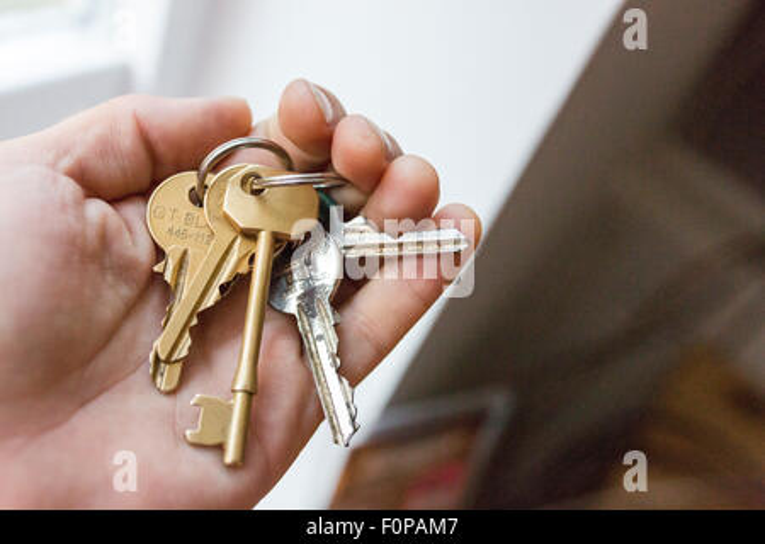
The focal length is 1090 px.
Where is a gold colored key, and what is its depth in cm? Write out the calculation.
Position in the image: (264, 232)
Endpoints: (223, 459), (271, 170)
Size in pixels = sqrt((271 - 223)^2 + (459 - 170)^2) = 293 px
Physical size: about 6.3 cm
Distance = focal length * physical size / size in pixels = 1090 * 6.3 / 293 = 23.4 cm
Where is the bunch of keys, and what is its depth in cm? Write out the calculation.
Position in the image: (252, 243)
Endpoints: (242, 461), (269, 141)
Size in pixels = sqrt((269 - 242)^2 + (461 - 141)^2) = 321 px
Physical size: about 7.0 cm
Distance = focal length * physical size / size in pixels = 1090 * 7.0 / 321 = 23.8 cm
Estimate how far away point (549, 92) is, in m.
0.265
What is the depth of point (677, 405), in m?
0.291
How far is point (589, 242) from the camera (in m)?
0.302
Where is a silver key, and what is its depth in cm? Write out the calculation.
Position in the image: (317, 294)
Endpoints: (332, 436), (371, 223)
Size in pixels = sqrt((371 - 332)^2 + (436 - 223)^2) = 217 px
Physical size: about 4.7 cm
Distance = focal length * physical size / size in pixels = 1090 * 4.7 / 217 = 23.6 cm
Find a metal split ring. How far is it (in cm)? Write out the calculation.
Position in the image: (266, 181)
Endpoints: (203, 160), (347, 181)
Size in pixels = sqrt((347 - 203)^2 + (181 - 160)^2) = 146 px
Physical size: about 3.2 cm
Distance = focal length * physical size / size in pixels = 1090 * 3.2 / 146 = 23.9 cm
